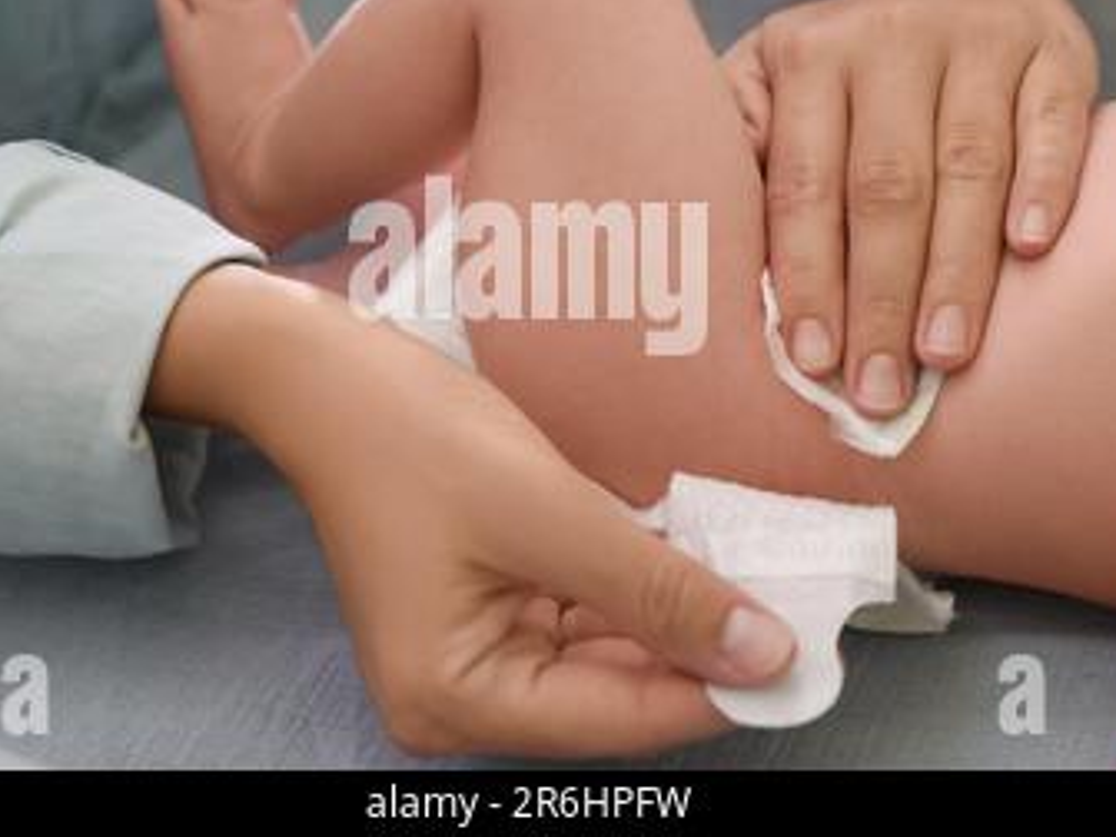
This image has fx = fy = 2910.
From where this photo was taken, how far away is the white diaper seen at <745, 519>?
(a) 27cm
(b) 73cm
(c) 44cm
b
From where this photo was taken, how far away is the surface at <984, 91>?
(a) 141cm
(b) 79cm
b
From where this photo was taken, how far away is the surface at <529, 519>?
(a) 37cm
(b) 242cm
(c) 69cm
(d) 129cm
c
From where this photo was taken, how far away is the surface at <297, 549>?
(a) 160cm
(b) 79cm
b
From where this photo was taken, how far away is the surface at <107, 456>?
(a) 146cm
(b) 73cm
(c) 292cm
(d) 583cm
b
